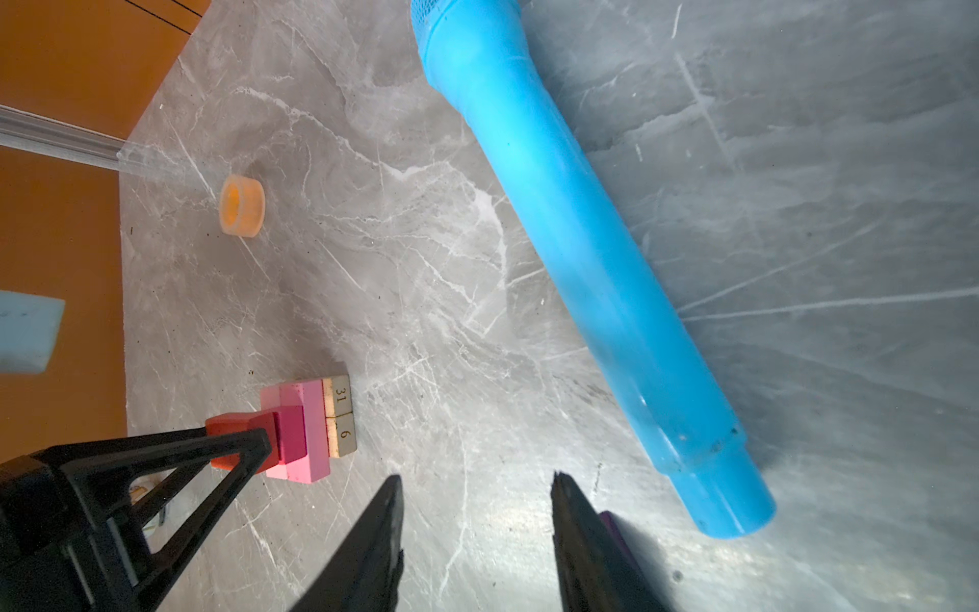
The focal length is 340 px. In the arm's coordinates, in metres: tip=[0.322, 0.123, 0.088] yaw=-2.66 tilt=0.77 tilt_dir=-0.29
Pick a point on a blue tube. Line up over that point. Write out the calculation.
Blue tube: pixel (582, 253)
Where the gripper would land: (569, 419)
Error right in the picture ≈ 0.018 m
Error up in the picture ≈ 0.065 m
Picture right, in the arm's axes = (cos(yaw), sin(yaw)) = (cos(-2.66), sin(-2.66)) = (-0.886, -0.463)
Picture up, in the arm's axes = (-sin(yaw), cos(yaw)) = (0.463, -0.886)
Move = error right * picture right + error up * picture up = 0.018 * (-0.886, -0.463) + 0.065 * (0.463, -0.886) = (0.014, -0.066) m
New position = tip + move = (0.322, 0.123) + (0.014, -0.066) = (0.336, 0.057) m
Distance to move = sqrt(0.014^2 + (-0.066)^2) = 0.067 m
Lined up to begin with (within 0.02 m)? 0.067 >= 0.02, so no
